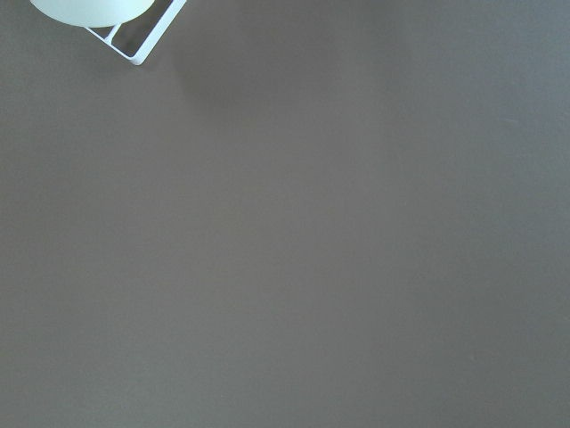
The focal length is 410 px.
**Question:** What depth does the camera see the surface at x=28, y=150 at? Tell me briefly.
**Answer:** It's roughly 31.0 centimetres from the lens.

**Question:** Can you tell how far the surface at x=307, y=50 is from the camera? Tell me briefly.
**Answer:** Depth: 30.9 centimetres.

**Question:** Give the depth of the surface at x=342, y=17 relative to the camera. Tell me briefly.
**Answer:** Maybe 30.9 centimetres.

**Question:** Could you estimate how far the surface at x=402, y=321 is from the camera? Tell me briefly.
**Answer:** Looks like 31.9 centimetres.

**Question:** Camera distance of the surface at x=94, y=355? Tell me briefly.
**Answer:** Somewhere near 31.6 centimetres.

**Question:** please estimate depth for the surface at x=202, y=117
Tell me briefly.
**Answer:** 31.0 centimetres.

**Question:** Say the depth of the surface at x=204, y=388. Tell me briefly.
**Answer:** Estimated at 31.8 centimetres.

